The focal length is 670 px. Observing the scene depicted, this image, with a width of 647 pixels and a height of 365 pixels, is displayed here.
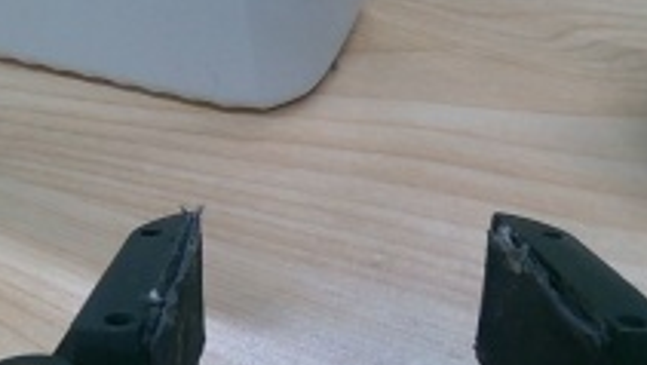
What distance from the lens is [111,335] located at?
7.0cm

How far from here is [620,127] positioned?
181 millimetres

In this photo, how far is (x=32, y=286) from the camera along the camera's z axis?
0.150m

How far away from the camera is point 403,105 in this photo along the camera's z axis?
188mm

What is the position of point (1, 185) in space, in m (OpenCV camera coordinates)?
(-0.085, 0.001, 0.172)

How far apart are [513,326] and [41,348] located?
10.1cm

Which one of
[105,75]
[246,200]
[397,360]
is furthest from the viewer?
[105,75]

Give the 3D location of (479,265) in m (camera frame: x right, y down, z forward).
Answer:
(0.035, 0.019, 0.152)

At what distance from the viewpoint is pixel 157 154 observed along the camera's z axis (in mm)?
178

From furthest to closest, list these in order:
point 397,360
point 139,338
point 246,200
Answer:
point 246,200
point 397,360
point 139,338

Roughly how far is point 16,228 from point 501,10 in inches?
6.14

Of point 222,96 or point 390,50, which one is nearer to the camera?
point 222,96

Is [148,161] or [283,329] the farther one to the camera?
[148,161]

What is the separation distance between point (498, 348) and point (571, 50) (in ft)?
0.433

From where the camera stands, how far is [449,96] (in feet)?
0.623

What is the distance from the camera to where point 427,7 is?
0.218 m

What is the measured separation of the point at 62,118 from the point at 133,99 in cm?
2.0

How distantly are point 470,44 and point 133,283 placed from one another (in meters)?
0.151

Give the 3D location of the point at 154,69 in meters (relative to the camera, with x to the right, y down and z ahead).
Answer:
(-0.046, -0.030, 0.181)

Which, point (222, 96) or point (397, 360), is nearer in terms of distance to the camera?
point (397, 360)

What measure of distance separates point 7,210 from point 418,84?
0.380ft

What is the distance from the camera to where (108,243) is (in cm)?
15.8

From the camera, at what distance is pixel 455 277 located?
15.0cm
